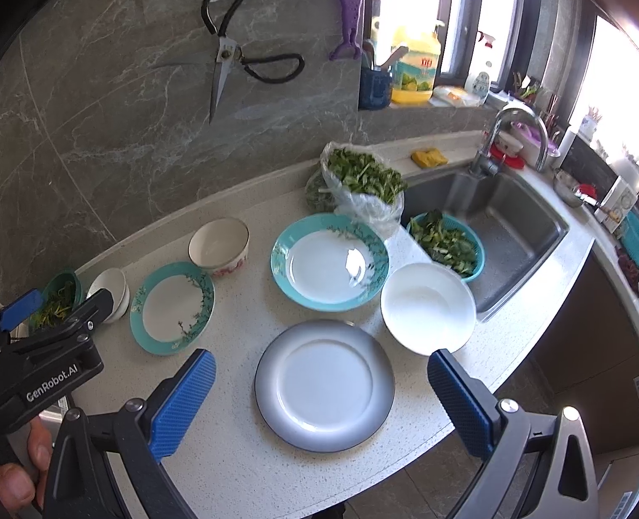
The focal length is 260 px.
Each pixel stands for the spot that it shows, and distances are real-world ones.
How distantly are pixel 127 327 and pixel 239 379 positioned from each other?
26.5 cm

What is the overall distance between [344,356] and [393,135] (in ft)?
1.855

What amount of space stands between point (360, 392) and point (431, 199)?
65.0 cm

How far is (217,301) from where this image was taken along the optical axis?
42.3 centimetres

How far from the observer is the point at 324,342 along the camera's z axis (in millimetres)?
370

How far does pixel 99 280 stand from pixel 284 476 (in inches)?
19.72

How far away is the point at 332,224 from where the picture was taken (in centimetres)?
49.7

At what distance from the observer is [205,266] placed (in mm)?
427

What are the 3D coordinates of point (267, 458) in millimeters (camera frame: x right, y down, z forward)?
(-73, 274, 272)

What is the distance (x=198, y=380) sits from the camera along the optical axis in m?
0.093

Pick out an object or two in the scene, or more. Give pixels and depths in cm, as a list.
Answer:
- grey-rimmed plate [325,384]: 33.1 cm
- cream bowl [219,246]: 46.6 cm
- white bowl [428,307]: 39.5 cm
- sink [526,237]: 77.0 cm
- counter [244,481]: 24.7 cm

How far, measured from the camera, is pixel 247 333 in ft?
1.280

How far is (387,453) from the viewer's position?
274mm

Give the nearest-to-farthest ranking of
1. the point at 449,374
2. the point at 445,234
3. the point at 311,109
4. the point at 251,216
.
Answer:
the point at 449,374, the point at 311,109, the point at 251,216, the point at 445,234

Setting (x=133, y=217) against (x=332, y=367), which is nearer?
(x=332, y=367)

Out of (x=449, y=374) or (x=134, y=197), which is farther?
(x=134, y=197)

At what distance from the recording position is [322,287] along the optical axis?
0.430m

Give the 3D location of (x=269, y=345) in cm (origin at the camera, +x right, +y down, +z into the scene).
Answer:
(-7.4, 12.7, 36.3)
